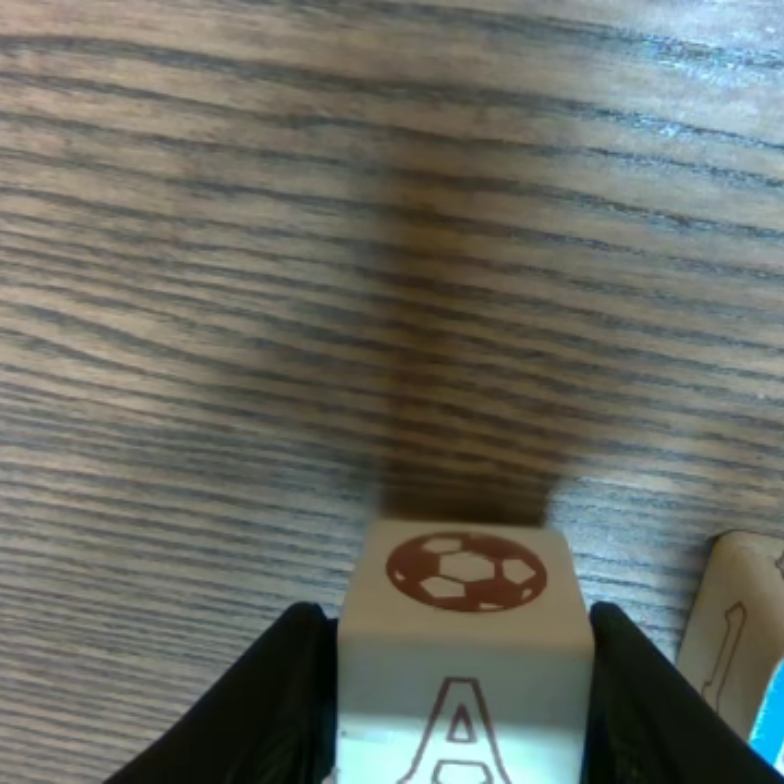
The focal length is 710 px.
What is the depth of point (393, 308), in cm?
11.0
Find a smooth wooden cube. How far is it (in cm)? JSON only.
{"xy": [464, 634], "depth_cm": 8.2}
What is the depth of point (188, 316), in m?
0.114
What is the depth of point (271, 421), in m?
0.118
